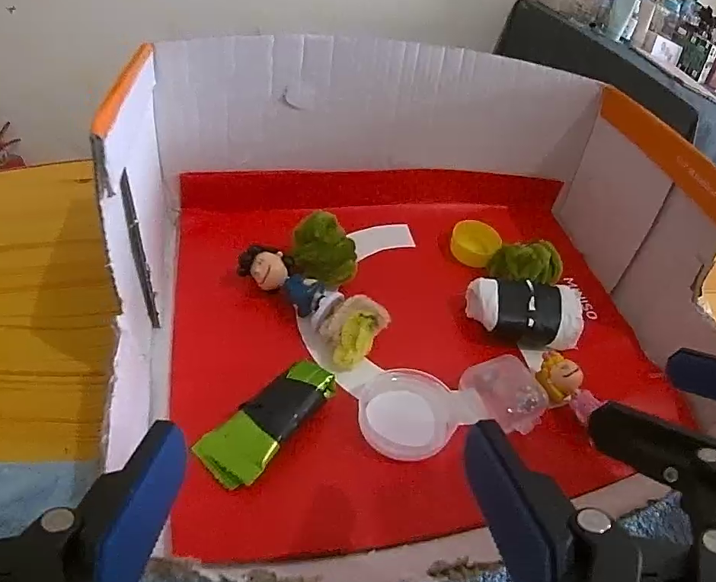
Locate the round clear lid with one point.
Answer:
[404,415]

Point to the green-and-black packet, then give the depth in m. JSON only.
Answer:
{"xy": [265, 415], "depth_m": 0.170}

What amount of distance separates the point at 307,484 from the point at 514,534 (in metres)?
0.101

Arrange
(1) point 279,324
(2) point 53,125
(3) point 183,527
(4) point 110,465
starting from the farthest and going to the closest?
(2) point 53,125
(1) point 279,324
(3) point 183,527
(4) point 110,465

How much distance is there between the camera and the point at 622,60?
2.527 ft

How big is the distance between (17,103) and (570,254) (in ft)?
4.313

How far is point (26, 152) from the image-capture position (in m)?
1.038

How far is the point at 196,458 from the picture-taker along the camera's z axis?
6.44 inches

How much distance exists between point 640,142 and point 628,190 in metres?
0.033

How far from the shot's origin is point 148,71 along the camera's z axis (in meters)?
0.183

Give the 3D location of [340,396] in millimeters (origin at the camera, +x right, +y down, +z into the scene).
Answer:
(-7, 45, 195)

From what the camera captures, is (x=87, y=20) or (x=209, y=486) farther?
(x=87, y=20)

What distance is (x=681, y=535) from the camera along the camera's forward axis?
6.42 inches

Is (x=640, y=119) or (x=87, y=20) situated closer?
(x=640, y=119)

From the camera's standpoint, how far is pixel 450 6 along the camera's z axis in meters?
1.068

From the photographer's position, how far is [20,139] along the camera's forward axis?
1.005m

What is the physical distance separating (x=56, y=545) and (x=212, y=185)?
223 millimetres

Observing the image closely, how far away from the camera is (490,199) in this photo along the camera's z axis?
30.8 cm

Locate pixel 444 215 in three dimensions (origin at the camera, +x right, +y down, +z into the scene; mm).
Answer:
(56, -49, 298)
